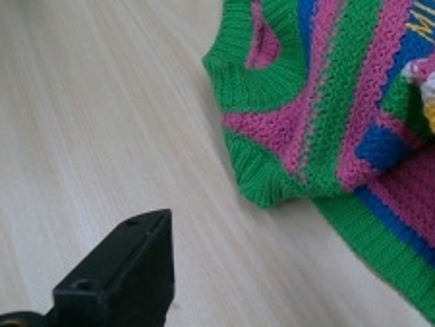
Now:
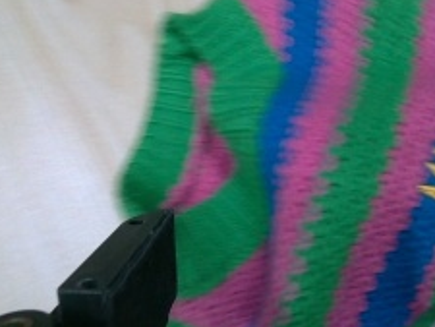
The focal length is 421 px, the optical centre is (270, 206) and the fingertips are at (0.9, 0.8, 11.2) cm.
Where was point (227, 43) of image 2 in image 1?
out of view
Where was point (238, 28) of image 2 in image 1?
out of view
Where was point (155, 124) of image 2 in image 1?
[225, 36]
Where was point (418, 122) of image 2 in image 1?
out of view
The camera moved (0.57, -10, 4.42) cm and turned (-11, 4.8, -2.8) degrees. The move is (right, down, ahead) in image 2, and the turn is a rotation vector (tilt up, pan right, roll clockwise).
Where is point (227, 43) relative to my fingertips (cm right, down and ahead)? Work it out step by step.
Same point in image 1: out of view, so can't triangulate
Estimated depth ≈ 14.6 cm
Right of the camera = (x - centre x) × depth / focal length = (227 - 270) × 14.6 / 421 = -1.5 cm
Down from the camera = (y - centre y) × depth / focal length = (43 - 206) × 14.6 / 421 = -5.7 cm
Offset = (right, down, depth) - fingertips = (-1.5, -5.7, 14.6) - (0.9, 0.8, 11.2) = (-2.4, -6.5, 3.4) cm
Between the fingers? no
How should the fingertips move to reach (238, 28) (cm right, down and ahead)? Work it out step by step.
Same point in image 1: out of view, so can't triangulate
Estimated depth ≈ 14.5 cm
Right of the camera = (x - centre x) × depth / focal length = (238 - 270) × 14.5 / 421 = -1.1 cm
Down from the camera = (y - centre y) × depth / focal length = (28 - 206) × 14.5 / 421 = -6.1 cm
Offset = (right, down, depth) - fingertips = (-1.1, -6.1, 14.5) - (0.9, 0.8, 11.2) = (-2.0, -6.9, 3.3) cm
Between the fingers? no
